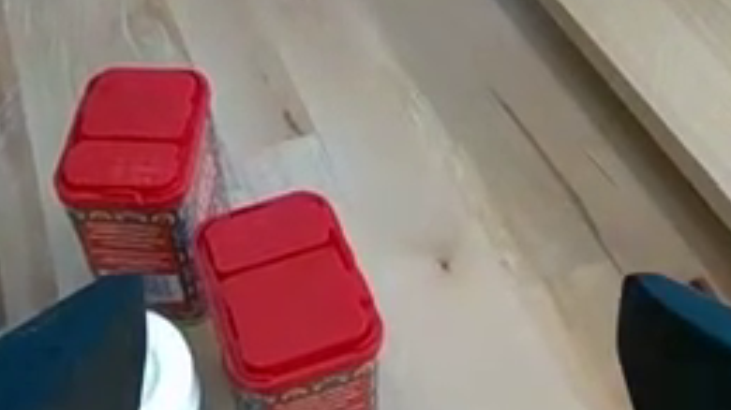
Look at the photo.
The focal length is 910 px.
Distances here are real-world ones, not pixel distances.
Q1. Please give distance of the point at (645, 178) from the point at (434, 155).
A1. 9.3 cm.

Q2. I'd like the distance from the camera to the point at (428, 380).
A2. 34.9 cm.

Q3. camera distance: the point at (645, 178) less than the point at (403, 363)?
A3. No.

